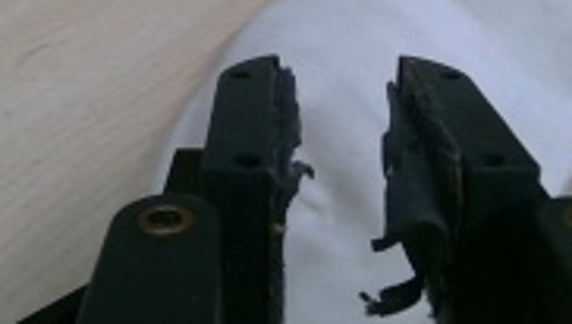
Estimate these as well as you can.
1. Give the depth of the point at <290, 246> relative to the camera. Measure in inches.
Looks like 5.2 in.
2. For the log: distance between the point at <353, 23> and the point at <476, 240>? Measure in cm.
I'd say 10.2 cm.
